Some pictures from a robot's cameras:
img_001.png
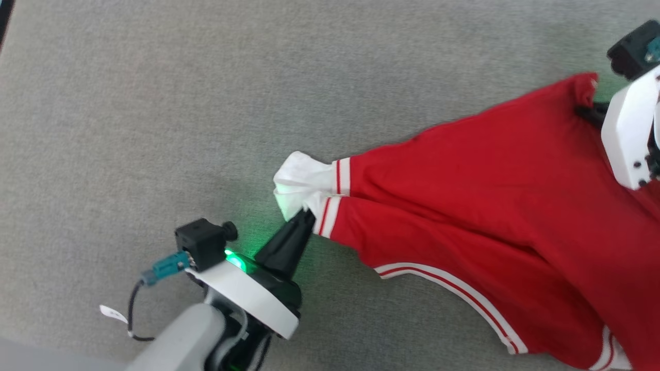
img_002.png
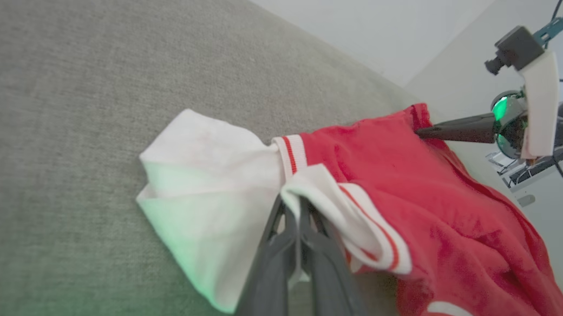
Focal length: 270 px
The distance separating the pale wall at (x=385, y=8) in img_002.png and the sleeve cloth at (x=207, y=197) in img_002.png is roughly 55.4 centimeters.
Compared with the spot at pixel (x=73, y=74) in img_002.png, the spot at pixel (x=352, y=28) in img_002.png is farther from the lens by 40.4 centimeters.
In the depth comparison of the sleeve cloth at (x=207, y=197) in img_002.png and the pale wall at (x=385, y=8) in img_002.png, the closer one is the sleeve cloth.
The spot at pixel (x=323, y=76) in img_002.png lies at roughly 25.1 centimeters from the camera.
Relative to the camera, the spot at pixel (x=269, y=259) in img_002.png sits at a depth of 6.9 centimeters.
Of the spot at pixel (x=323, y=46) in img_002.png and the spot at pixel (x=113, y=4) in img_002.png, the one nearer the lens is the spot at pixel (x=113, y=4) in img_002.png.
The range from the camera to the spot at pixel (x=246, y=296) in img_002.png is 6.1 centimeters.
